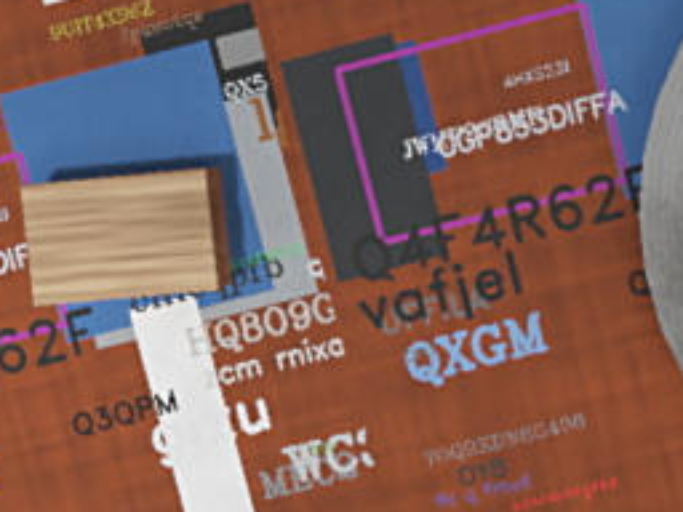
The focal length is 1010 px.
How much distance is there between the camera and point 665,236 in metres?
0.249

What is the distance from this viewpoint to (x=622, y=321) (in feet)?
0.878

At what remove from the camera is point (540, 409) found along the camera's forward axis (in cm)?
27.2

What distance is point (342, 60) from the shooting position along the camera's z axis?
271mm

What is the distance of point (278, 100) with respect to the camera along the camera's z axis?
273 mm

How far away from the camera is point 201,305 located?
0.921ft
